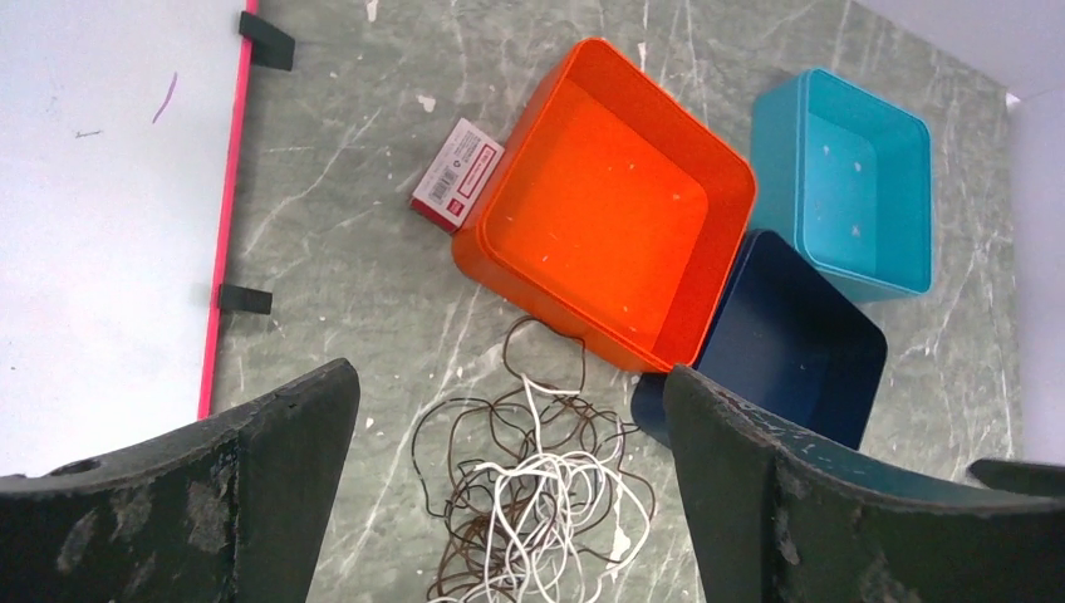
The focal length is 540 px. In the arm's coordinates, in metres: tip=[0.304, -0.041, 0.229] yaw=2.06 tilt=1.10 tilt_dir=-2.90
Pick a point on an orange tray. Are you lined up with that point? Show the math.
Orange tray: at (600, 235)
Going straight down, the gripper lands at: (375, 378)
Gap right in the image ~ 0.167 m
Gap up in the image ~ 0.115 m
Image right, in the arm's axes = (cos(yaw), sin(yaw)) = (cos(2.06), sin(2.06)) = (-0.470, 0.883)
Image up, in the arm's axes = (-sin(yaw), cos(yaw)) = (-0.883, -0.470)
Move = gap right * image right + gap up * image up = 0.167 * (-0.470, 0.883) + 0.115 * (-0.883, -0.470) = (-0.180, 0.093) m
New position = tip + move = (0.304, -0.041) + (-0.180, 0.093) = (0.124, 0.052) m
Length of the move = sqrt((-0.180)**2 + 0.093**2) = 0.203 m
Lined up (within 0.02 m)? 0.203 >= 0.02, so no
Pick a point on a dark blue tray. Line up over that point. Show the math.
Dark blue tray: at (793, 348)
Going straight down, the gripper lands at: (375, 378)
Gap right in the image ~ 0.379 m
Gap up in the image ~ 0.035 m
Image right, in the arm's axes = (cos(yaw), sin(yaw)) = (cos(2.06), sin(2.06)) = (-0.470, 0.883)
Image up, in the arm's axes = (-sin(yaw), cos(yaw)) = (-0.883, -0.470)
Move = gap right * image right + gap up * image up = 0.379 * (-0.470, 0.883) + 0.035 * (-0.883, -0.470) = (-0.209, 0.318) m
New position = tip + move = (0.304, -0.041) + (-0.209, 0.318) = (0.095, 0.277) m
Length of the move = sqrt((-0.209)**2 + 0.318**2) = 0.381 m
Already lined up (within 0.02 m)? 0.381 >= 0.02, so no
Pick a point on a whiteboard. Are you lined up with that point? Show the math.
Whiteboard: at (119, 82)
Going straight down, the gripper lands at: (375, 378)
Gap right in the image ~ -0.134 m
Gap up in the image ~ 0.131 m
Image right, in the arm's axes = (cos(yaw), sin(yaw)) = (cos(2.06), sin(2.06)) = (-0.470, 0.883)
Image up, in the arm's axes = (-sin(yaw), cos(yaw)) = (-0.883, -0.470)
Move = gap right * image right + gap up * image up = -0.134 * (-0.470, 0.883) + 0.131 * (-0.883, -0.470) = (-0.053, -0.180) m
New position = tip + move = (0.304, -0.041) + (-0.053, -0.180) = (0.251, -0.221) m
Length of the move = sqrt((-0.053)**2 + (-0.180)**2) = 0.188 m
Lined up (within 0.02 m)? 0.188 >= 0.02, so no
